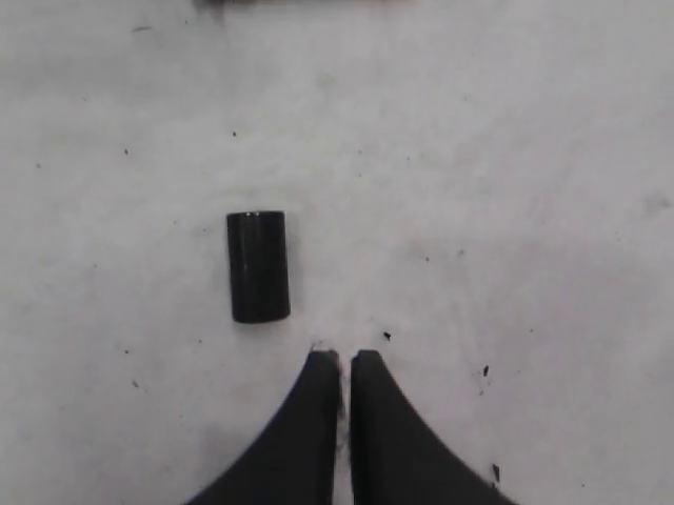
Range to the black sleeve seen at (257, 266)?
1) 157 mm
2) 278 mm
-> 1) 157 mm
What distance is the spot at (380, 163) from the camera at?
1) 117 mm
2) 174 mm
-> 2) 174 mm
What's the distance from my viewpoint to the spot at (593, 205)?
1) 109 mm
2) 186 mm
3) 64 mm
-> 2) 186 mm
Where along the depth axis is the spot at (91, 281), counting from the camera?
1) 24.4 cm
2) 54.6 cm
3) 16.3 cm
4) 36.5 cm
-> 3) 16.3 cm
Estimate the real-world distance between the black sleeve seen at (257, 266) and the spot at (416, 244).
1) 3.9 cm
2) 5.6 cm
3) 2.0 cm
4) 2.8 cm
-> 2) 5.6 cm
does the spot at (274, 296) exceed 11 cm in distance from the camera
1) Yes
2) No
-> 1) Yes
